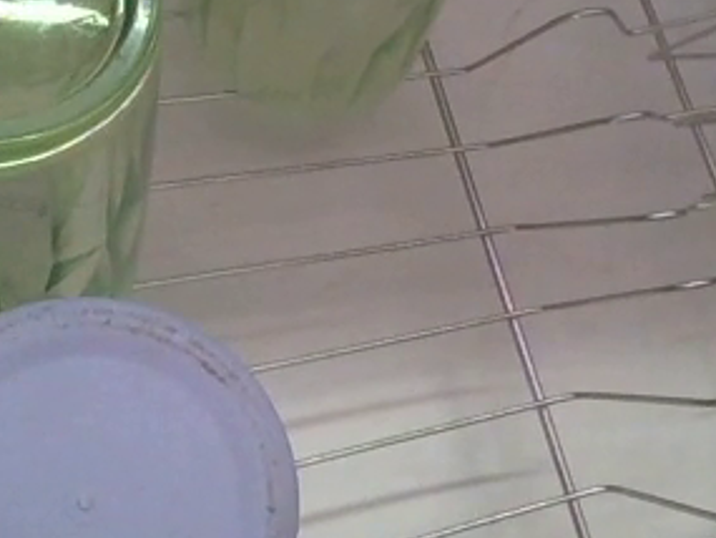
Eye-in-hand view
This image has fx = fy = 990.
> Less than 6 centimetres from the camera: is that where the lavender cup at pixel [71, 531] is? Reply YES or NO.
NO
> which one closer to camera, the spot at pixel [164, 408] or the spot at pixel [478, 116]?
the spot at pixel [164, 408]
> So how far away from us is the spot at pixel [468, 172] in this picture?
36.4 centimetres
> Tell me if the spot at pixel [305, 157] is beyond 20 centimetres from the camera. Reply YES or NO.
YES
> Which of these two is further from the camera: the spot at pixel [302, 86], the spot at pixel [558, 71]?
the spot at pixel [558, 71]
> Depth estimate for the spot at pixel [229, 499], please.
14.3 centimetres
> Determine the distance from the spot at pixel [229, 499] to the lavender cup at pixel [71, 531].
2.2 centimetres
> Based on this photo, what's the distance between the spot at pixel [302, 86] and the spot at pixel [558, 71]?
13.4 centimetres
